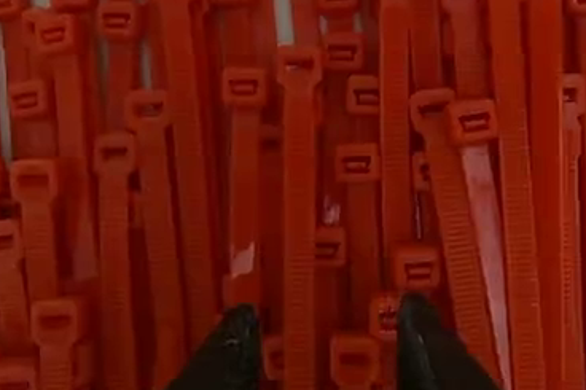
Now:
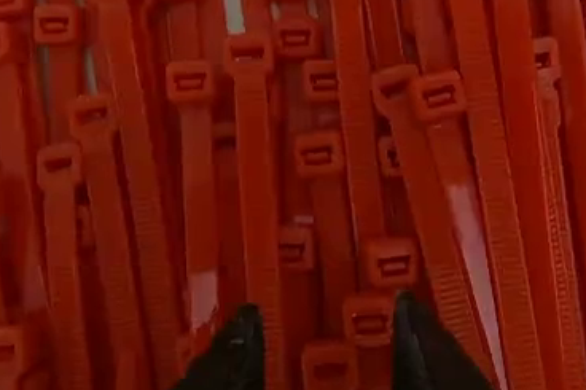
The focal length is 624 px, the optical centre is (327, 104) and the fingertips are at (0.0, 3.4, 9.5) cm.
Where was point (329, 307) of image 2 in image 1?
[356, 302]
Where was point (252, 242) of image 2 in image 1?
[291, 241]
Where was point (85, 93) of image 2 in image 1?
[140, 85]
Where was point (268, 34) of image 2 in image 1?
[318, 47]
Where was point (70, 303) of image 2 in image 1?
[119, 281]
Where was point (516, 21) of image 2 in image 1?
[550, 57]
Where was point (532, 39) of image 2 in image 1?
[563, 74]
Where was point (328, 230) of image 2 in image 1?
[361, 232]
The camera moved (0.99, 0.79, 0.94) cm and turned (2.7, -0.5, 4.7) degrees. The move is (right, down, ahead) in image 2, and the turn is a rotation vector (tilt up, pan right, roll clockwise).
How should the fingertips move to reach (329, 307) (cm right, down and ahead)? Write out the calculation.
In image 1: (356, 302)
Lens distortion: small
Corrected for the turn = (356, 302) rotated by (-2.7, 0.5, -4.7) degrees = (380, 332)
Shift in x = 380 − 329 = 51 px
Pixels from centre = 380 − 327 = 53 px
Depth = (focal length × move right − pixels from centre × move ahead) / shift = (624 × 0.99 − 53 × 0.94) / 51 = (617.76 − 49.82) / 51 = 567.94 / 51 = 11.1 cm
Right of the camera = (x − centre x) × depth / focal length = (329 − 327) × 11.1 / 624 = 0.0 cm
Down from the camera = (y − centre y) × depth / focal length = (307 − 104) × 11.1 / 624 = 3.6 cm
Offset = (right, down, depth) − fingertips = (0.0, 3.6, 11.1) − (0.0, 3.4, 9.5) = (0.0, 0.2, 1.6) cm
Between the fingers? maybe
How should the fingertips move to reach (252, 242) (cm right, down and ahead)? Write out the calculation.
In image 1: (291, 241)
Lens distortion: small
Corrected for the turn = (291, 241) rotated by (-2.7, 0.5, -4.7) degrees = (309, 274)
Shift in x = 309 − 252 = 57 px
Pixels from centre = 309 − 327 = -18 px
Depth = (focal length × move right − pixels from centre × move ahead) / shift = (624 × 0.99 − (-18) × 0.94) / 57 = (617.76 − (-16.92)) / 57 = 634.68 / 57 = 11.1 cm
Right of the camera = (x − centre x) × depth / focal length = (252 − 327) × 11.1 / 624 = -1.3 cm
Down from the camera = (y − centre y) × depth / focal length = (242 − 104) × 11.1 / 624 = 2.5 cm
Offset = (right, down, depth) − fingertips = (-1.3, 2.5, 11.1) − (0.0, 3.4, 9.5) = (-1.3, -0.9, 1.6) cm
Between the fingers? no
